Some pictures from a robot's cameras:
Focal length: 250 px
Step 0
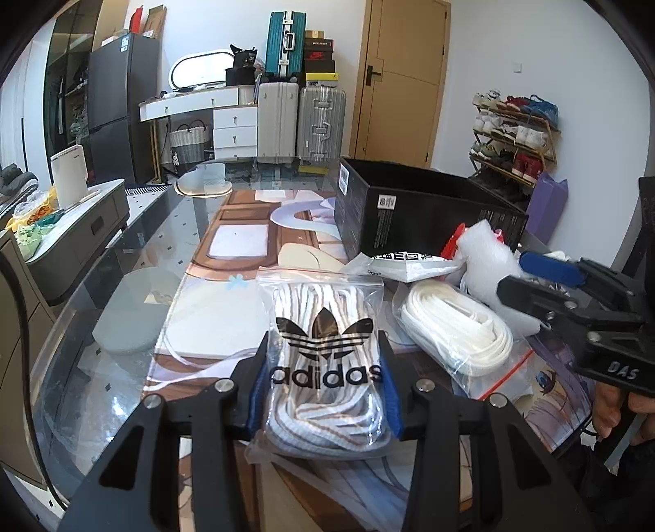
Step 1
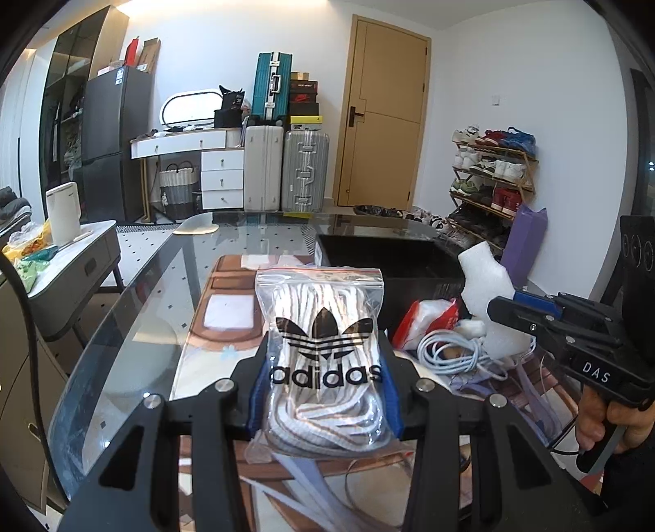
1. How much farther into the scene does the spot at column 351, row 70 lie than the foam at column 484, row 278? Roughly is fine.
approximately 1693 mm
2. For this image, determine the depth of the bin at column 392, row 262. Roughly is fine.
approximately 341 mm
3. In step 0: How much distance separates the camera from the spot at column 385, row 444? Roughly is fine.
approximately 77 mm
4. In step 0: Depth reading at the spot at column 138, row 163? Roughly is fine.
approximately 1541 mm
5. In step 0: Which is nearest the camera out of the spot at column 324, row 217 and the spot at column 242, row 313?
the spot at column 242, row 313
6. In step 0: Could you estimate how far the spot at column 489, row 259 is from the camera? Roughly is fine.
approximately 145 mm
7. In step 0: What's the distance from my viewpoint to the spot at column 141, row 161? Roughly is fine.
approximately 1560 mm
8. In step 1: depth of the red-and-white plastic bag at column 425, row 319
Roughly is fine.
approximately 217 mm
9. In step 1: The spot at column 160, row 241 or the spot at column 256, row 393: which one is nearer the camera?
the spot at column 256, row 393
